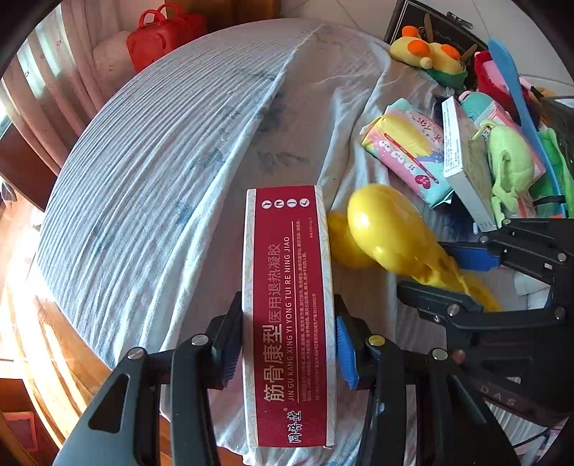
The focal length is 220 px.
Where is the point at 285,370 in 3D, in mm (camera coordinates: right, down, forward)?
(0, 56, 86)

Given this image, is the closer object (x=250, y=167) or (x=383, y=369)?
(x=383, y=369)

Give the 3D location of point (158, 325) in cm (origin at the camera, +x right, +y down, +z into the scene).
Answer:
(-7.6, 4.9, 10.9)

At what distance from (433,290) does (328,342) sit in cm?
6.5

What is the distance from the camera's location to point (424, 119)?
0.456 feet

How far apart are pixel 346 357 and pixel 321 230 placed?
6.2cm

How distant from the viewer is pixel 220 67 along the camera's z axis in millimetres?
223

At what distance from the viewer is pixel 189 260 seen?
118 millimetres

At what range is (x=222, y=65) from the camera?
0.22 m

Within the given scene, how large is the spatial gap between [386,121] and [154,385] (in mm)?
204

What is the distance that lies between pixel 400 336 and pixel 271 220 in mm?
112

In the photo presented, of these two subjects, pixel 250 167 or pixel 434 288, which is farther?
pixel 250 167

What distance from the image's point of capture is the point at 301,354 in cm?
8.8

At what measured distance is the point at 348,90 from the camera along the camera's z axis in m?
0.21

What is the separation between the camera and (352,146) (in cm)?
17.1

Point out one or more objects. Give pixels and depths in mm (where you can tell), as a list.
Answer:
- clamp [387,229]: 104 mm
- cloth-covered table [161,172]: 154 mm
- long red medicine box [290,304]: 98 mm
- red bag [161,36]
- blue spatula [520,107]

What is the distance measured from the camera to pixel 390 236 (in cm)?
10.4

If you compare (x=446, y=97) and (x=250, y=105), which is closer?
(x=250, y=105)
